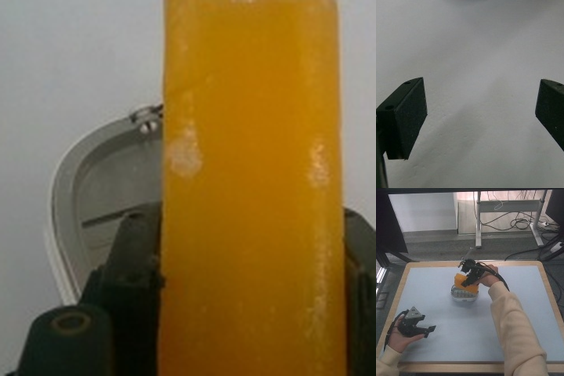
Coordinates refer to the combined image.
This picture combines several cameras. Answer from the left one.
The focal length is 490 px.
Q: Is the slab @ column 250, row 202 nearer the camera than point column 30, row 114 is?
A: Yes
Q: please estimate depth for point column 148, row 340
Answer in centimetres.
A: 7.6
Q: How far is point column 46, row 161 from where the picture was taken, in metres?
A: 0.221
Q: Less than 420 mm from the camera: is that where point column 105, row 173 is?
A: Yes
